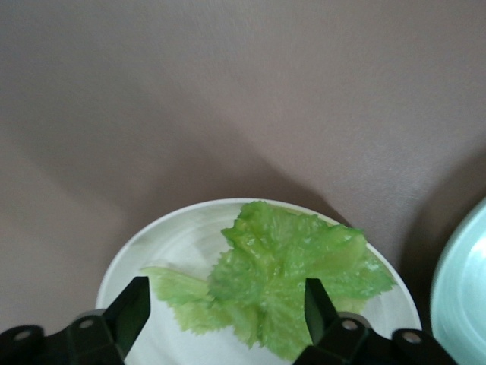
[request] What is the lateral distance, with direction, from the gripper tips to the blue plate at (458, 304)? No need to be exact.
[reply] 6 inches right
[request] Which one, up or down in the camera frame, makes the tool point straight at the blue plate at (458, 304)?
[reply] down
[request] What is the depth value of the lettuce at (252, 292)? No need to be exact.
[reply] 8 inches
